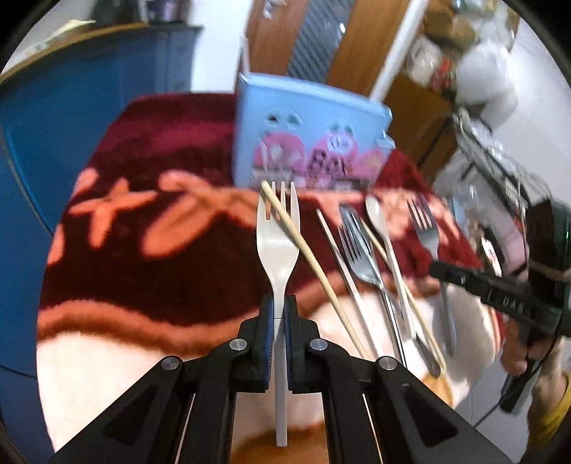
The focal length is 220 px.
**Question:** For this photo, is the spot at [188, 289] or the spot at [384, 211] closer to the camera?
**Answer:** The spot at [188, 289], it seems.

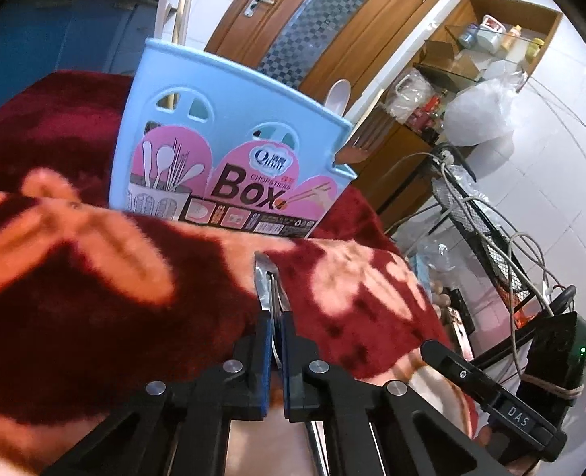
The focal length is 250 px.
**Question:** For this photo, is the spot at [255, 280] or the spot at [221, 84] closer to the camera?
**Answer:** The spot at [221, 84], it seems.

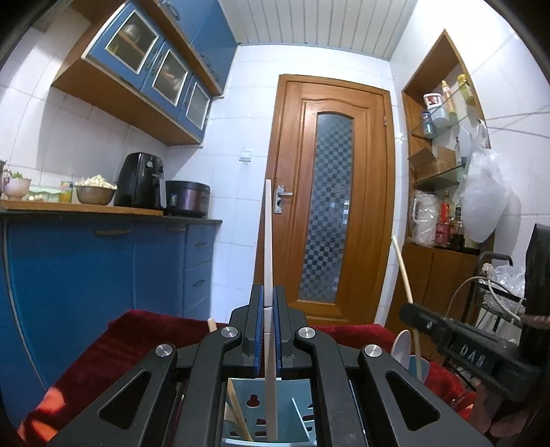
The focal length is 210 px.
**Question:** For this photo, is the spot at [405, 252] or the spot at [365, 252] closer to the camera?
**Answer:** The spot at [405, 252], it seems.

